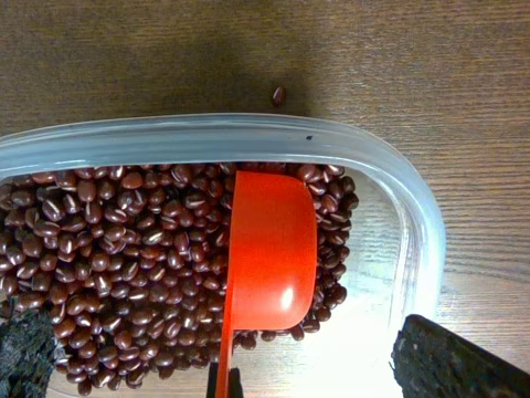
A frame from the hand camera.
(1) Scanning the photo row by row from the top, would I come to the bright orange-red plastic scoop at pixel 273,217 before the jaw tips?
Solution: yes
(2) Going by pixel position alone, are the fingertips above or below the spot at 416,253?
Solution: below
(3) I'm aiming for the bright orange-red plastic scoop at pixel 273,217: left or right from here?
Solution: right
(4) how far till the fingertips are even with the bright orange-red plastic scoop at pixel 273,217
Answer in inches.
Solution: 1.2 in
